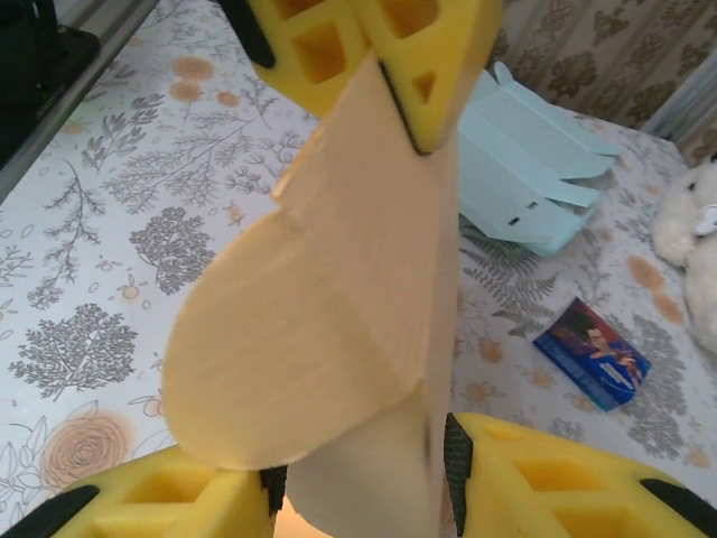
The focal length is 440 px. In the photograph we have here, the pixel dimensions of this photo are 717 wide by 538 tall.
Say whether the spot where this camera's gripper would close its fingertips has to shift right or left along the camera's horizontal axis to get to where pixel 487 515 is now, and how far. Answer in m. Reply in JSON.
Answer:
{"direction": "right", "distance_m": 0.019}

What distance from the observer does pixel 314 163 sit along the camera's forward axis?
5.5cm

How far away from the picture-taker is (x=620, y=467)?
0.066m

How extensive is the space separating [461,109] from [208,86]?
15.46 inches

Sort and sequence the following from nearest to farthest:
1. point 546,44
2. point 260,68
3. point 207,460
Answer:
point 207,460, point 260,68, point 546,44

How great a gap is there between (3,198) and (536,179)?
47.3 centimetres

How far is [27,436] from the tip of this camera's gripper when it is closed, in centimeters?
22.4

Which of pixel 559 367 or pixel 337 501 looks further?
pixel 559 367

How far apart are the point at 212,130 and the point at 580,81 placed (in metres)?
0.541

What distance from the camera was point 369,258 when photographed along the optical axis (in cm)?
6.3

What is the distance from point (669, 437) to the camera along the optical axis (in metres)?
0.330

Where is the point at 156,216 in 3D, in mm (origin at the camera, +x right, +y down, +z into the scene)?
(-152, -38, 321)

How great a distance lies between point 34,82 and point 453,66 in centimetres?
39.0

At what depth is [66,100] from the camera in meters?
0.363

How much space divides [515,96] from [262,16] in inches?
22.10

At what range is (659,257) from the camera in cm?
45.8

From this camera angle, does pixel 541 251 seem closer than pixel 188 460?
No

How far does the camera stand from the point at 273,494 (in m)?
0.083

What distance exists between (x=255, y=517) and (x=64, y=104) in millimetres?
409

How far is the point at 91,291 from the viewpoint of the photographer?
277mm

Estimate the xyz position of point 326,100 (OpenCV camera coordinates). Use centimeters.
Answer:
(-0.8, -3.7, 9.6)

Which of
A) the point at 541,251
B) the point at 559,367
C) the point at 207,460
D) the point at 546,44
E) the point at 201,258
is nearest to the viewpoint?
the point at 207,460

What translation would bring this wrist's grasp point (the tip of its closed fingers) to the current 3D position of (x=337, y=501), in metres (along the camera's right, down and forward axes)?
(-0.007, 0.021, 0.012)

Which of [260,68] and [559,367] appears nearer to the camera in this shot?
[260,68]

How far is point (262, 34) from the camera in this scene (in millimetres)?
91

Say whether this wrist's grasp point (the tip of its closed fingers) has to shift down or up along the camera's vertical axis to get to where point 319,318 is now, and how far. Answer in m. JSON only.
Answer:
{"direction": "up", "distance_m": 0.029}

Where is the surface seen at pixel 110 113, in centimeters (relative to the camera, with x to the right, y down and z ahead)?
(-21.4, -13.2, 36.8)
